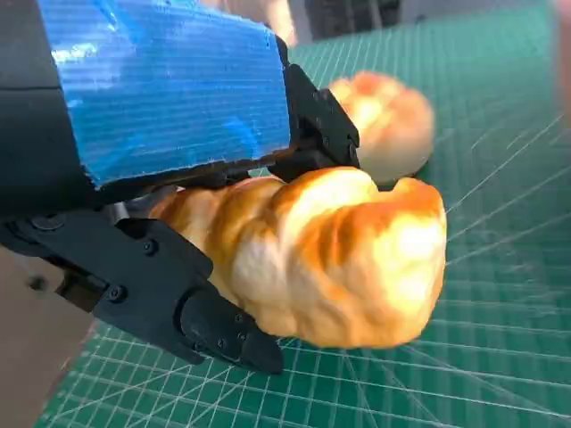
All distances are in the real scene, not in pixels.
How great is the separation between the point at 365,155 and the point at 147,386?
0.157 m

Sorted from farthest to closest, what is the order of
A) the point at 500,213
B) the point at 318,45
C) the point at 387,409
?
the point at 318,45, the point at 500,213, the point at 387,409

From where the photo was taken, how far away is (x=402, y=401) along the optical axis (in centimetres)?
13.0

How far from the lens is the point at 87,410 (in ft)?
0.522

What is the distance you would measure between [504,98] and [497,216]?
0.118 meters

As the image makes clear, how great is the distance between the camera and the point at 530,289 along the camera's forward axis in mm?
148

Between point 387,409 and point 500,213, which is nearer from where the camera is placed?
point 387,409

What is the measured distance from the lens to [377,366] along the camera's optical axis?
14.2 centimetres

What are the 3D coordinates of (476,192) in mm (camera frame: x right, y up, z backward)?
(106, 13, -192)

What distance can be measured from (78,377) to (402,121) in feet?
0.688

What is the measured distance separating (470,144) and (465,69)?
106 millimetres

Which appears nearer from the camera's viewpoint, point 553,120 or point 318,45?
point 553,120

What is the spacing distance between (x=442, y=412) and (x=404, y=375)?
17 millimetres

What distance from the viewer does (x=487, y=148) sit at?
21.5cm

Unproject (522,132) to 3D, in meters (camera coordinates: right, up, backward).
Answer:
(0.149, 0.053, -0.217)

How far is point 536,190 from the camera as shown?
183 mm

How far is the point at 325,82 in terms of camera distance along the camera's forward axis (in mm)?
331

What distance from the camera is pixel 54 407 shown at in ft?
0.538

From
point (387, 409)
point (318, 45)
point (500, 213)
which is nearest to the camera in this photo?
point (387, 409)

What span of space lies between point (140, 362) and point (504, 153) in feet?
0.763

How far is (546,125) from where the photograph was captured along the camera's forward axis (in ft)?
0.710

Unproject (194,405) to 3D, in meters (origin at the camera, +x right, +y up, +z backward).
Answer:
(-0.039, -0.081, -0.149)
